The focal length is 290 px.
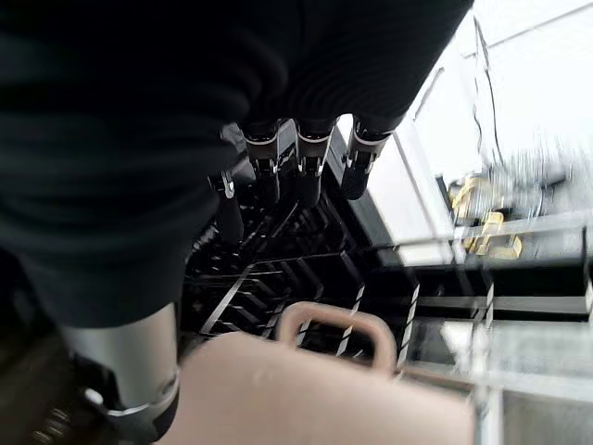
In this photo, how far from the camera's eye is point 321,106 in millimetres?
82

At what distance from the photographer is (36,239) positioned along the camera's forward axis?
0.051 meters

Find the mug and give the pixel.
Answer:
(315, 399)

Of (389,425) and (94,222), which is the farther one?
(389,425)

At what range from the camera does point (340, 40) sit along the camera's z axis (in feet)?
0.198

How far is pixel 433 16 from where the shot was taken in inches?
2.34

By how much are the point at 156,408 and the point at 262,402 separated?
0.056 metres

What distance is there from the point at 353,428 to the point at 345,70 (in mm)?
115

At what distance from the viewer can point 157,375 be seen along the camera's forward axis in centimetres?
7.7

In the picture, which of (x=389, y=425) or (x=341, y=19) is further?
(x=389, y=425)

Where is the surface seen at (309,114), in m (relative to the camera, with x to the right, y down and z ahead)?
(0.008, -0.036, 0.085)

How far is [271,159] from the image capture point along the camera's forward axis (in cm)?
14.9

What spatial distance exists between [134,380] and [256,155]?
0.107m

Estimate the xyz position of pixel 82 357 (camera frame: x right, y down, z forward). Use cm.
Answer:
(-5.0, 3.0, 7.3)

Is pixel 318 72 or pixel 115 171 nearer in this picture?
pixel 115 171

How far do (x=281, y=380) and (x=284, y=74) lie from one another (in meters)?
0.119

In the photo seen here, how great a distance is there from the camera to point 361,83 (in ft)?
0.246

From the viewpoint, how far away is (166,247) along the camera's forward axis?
65 millimetres
